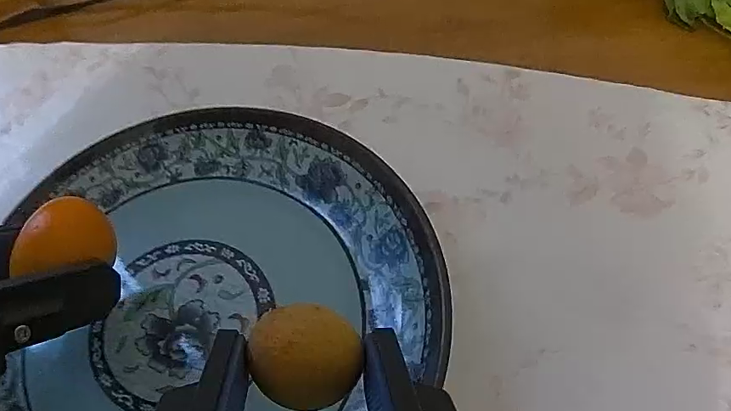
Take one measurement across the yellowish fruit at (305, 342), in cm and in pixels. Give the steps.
True size ≈ 2.5 cm
Edges: (305, 303), (305, 410)
Apparent size = 410 - 303 = 107 px
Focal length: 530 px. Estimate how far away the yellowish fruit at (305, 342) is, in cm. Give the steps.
Distance from the camera = focal length * true size / apparent size = 530 * 2.5 / 107 = 12.4 cm
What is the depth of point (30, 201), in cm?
19.7
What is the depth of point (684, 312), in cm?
14.2
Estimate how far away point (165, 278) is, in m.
0.181
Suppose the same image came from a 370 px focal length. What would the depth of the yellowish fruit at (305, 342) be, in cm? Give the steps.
Distance from the camera = focal length * true size / apparent size = 370 * 2.5 / 107 = 8.6 cm
